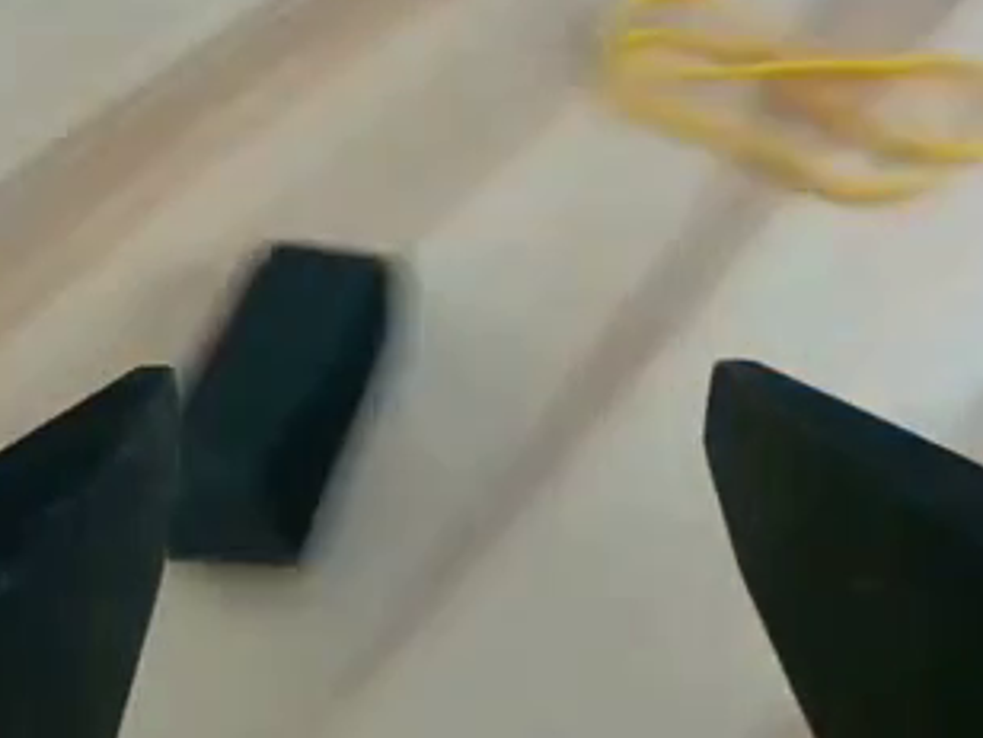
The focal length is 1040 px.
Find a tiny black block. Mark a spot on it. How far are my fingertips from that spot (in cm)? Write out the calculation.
Where the fingertips would meet: at (466, 424), depth ≈ 10.9 cm
Tiny black block: at (282, 404), depth ≈ 14.4 cm
Forward = object depth − fingertip depth = 14.4 − 10.9 = 3.5 cm
Right of the fingertips ≈ -2.2 cm
Down from the fingertips ≈ 0.3 cm
Total distance = √(forward² + right² + down²) = √(3.5² + (-2.2)² + 0.3²) = 4.1 cm
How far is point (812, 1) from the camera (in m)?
0.23
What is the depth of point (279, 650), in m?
0.14
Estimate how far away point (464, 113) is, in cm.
21.4
